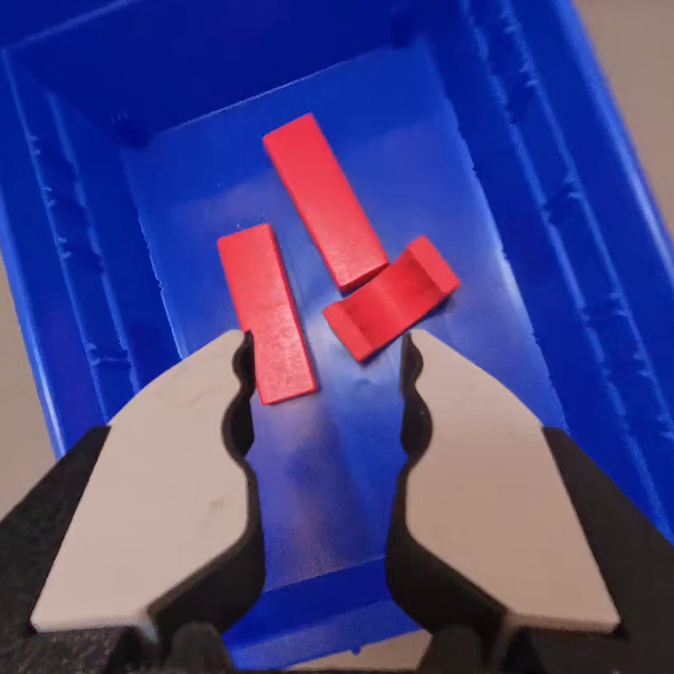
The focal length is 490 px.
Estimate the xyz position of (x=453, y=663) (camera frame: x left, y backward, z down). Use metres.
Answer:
(-0.013, -0.053, 0.038)

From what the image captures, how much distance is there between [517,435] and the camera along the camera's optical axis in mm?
89

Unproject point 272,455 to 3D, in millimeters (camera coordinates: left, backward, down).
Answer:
(35, -260, 66)

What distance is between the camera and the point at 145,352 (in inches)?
9.34

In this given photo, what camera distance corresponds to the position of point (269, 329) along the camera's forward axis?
254 millimetres

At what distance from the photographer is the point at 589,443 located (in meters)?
0.23

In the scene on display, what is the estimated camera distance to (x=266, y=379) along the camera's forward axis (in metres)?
0.25

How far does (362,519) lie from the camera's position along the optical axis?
0.25m

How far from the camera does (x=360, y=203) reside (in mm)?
275

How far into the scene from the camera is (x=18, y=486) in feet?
0.89

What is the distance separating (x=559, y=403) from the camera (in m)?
0.25

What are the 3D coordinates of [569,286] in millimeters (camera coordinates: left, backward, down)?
(-97, -210, -20)
